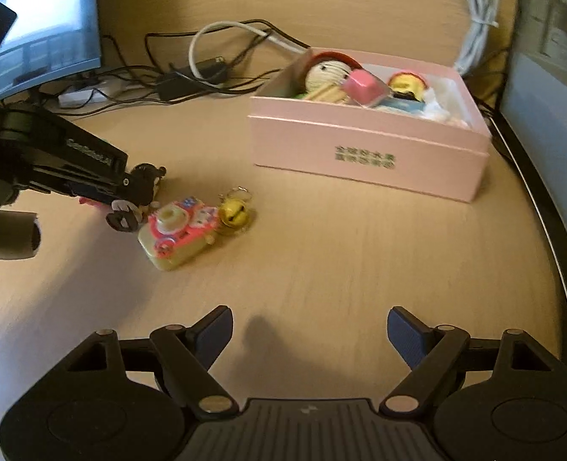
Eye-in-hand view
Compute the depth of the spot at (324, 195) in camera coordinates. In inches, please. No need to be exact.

The depth is 10 inches.

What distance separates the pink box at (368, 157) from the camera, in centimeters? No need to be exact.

Looks like 24 centimeters.

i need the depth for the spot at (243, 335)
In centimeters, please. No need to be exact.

The spot at (243, 335) sits about 17 centimeters away.

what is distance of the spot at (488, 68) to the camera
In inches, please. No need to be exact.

Roughly 13 inches.

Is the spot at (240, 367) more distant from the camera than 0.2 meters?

Nope

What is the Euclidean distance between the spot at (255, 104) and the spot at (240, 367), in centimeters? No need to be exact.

20 centimeters

